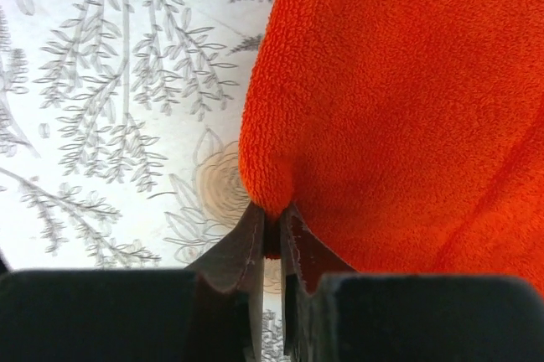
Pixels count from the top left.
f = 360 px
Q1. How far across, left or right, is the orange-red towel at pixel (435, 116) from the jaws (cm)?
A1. Right: 6.2 cm

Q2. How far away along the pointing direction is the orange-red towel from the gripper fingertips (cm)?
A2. About 2.1 cm

